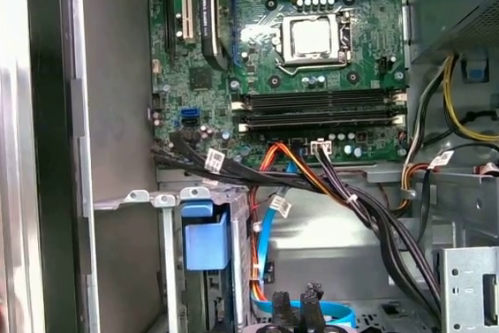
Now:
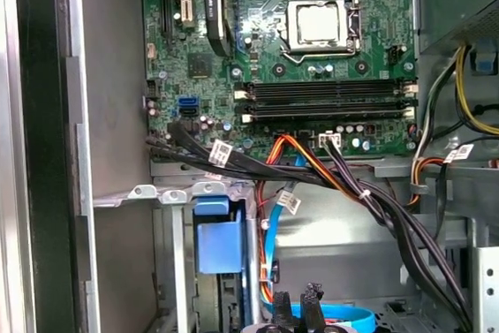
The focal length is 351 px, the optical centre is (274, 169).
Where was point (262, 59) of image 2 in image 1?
[259, 72]
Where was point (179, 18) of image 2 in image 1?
[181, 36]
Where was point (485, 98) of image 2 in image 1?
[477, 105]
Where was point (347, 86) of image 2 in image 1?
[339, 95]
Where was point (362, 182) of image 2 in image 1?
[350, 187]
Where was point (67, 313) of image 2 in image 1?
[70, 302]
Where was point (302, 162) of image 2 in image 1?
[293, 168]
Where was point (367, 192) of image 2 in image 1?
[354, 196]
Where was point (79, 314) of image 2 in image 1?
[80, 304]
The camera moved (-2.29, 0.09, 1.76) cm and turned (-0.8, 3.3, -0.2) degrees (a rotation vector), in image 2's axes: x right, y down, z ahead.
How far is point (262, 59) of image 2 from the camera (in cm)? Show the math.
In image 1: (259, 72)
Lens distortion: small
Corrected for the turn = (259, 72) rotated by (0.8, -3.3, 0.2) degrees = (239, 66)
Disparity in x = 239 - 262 = -23 px
Pixels from centre = 239 - 274 = -35 px
Depth = (focal length * move right - pixels from centre * move ahead) / disparity = (351 * (-2.29) - (-35) * 1.76) / (-23) = (-803.79 - (-61.6)) / (-23) = -742.19 / (-23) = 32.3 cm
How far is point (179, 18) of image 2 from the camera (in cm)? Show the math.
In image 1: (181, 36)
Lens distortion: small
Corrected for the turn = (181, 36) rotated by (0.8, -3.3, 0.2) degrees = (159, 28)
Disparity in x = 159 - 179 = -20 px
Pixels from centre = 159 - 274 = -115 px
Depth = (focal length * move right - pixels from centre * move ahead) / disparity = (351 * (-2.29) - (-115) * 1.76) / (-20) = (-803.79 - (-202.4)) / (-20) = -601.39 / (-20) = 30.1 cm
